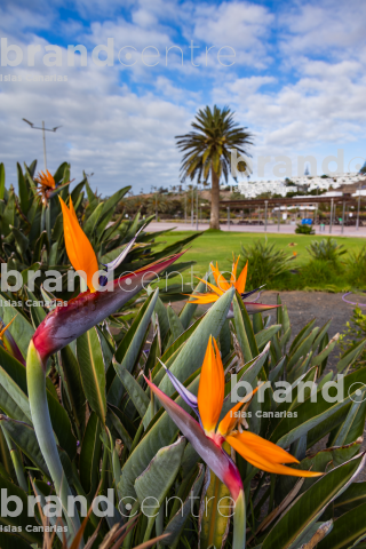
What's your best estimate of how long the orange flower petal seen at <211, 388> is?
[a] 0.037 m [b] 0.113 m [c] 0.065 m
[b]
Width of the orange flower petal seen at <211, 388> please.
[a] 0.030 m [b] 0.019 m
[a]
Which one's further back, the broad green leaf seen at <151, 446> or the strelitzia plant seen at <72, 329>?
[a] the broad green leaf [b] the strelitzia plant
[a]
